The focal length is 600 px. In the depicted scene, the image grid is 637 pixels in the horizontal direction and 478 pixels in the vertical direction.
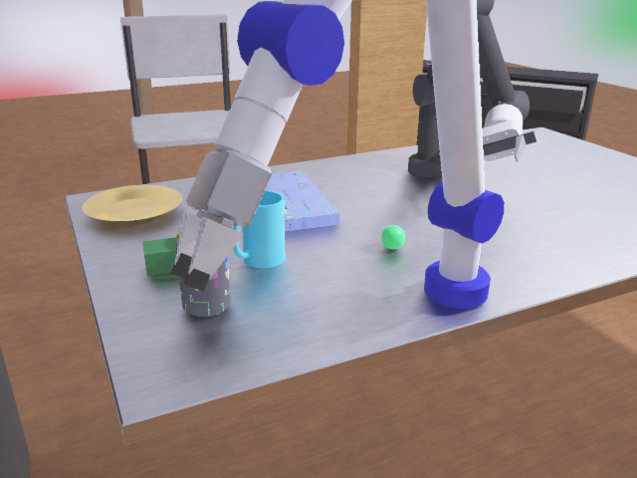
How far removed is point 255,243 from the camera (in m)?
0.910

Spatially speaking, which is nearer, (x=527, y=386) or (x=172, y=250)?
(x=172, y=250)

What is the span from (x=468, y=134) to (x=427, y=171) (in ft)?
1.925

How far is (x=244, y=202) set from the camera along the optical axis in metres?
0.511

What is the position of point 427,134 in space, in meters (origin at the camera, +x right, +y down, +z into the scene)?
(0.233, -0.223, 1.280)

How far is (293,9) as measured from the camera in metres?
0.517

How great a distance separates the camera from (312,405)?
5.137ft

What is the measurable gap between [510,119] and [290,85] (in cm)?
70.6

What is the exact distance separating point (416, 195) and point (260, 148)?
72.8cm

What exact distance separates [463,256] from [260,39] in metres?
0.420

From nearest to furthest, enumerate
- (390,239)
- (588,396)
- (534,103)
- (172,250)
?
1. (172,250)
2. (390,239)
3. (588,396)
4. (534,103)

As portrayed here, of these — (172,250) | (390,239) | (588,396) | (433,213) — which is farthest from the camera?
(588,396)

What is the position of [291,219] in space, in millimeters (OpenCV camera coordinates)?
(-48, -34, 1042)

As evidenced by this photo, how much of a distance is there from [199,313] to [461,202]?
372mm

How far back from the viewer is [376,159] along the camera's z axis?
1422 millimetres

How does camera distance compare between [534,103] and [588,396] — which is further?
[534,103]

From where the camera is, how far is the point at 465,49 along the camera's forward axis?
653 millimetres

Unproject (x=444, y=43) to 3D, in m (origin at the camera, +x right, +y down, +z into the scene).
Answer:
(0.137, -0.213, 0.652)

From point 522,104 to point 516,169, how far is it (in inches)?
7.24

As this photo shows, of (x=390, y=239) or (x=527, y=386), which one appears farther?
(x=527, y=386)

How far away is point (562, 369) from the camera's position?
1.712 m

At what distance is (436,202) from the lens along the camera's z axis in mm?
798

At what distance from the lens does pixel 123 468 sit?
1.368m
